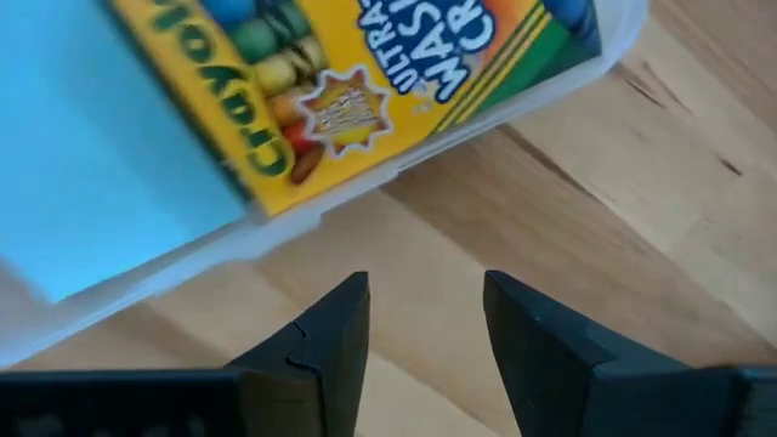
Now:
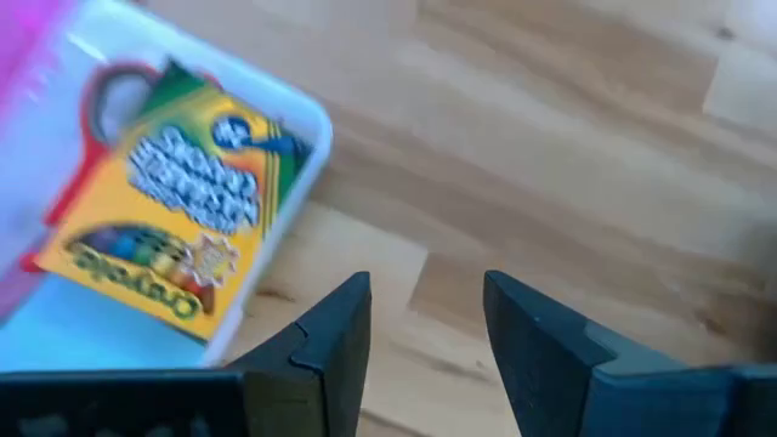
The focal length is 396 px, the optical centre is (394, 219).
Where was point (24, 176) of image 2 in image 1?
out of view
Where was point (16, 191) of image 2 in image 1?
out of view
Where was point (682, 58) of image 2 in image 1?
out of view
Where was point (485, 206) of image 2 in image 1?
out of view
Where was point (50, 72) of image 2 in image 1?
out of view
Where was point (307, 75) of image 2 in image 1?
out of view
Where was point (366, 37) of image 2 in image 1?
out of view
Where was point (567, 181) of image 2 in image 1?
out of view
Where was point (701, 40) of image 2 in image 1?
out of view
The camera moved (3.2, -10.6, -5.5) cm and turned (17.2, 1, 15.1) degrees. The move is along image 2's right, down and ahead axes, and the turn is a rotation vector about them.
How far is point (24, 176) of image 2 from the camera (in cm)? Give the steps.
Match in image 1: out of view, so can't triangulate
Estimated depth ~ 19.6 cm
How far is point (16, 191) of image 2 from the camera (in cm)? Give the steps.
Match in image 1: out of view, so can't triangulate
Estimated depth ~ 19.6 cm
